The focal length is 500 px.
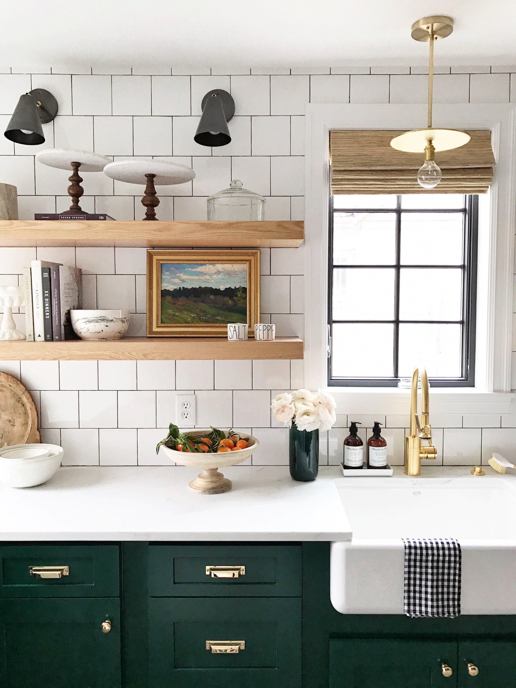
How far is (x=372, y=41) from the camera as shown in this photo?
5.62 feet

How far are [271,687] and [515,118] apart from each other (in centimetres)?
215

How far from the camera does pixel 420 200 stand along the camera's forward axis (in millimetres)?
2027

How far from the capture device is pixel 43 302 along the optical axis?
1722mm

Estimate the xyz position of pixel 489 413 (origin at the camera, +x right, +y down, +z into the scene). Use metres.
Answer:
(0.92, 0.28, 1.98)

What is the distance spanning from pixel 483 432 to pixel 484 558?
28.2 inches

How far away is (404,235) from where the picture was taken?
6.72 ft

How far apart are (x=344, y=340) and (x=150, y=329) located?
80 centimetres

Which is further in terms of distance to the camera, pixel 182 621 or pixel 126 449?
pixel 126 449

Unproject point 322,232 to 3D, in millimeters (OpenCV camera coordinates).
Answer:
(253, -438, 1939)

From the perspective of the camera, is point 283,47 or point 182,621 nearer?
point 182,621

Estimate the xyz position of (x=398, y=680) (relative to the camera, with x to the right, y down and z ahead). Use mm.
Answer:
(406, 976, 1435)

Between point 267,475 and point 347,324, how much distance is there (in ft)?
2.30

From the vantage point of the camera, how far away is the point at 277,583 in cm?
146

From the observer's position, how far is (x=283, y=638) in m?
1.46

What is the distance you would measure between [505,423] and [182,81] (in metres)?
1.85

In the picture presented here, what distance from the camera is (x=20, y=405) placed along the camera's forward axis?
6.45 feet

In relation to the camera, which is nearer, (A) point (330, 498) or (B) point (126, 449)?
(A) point (330, 498)

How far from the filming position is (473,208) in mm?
2012

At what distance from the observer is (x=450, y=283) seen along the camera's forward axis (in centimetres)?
206

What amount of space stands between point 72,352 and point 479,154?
1.66m
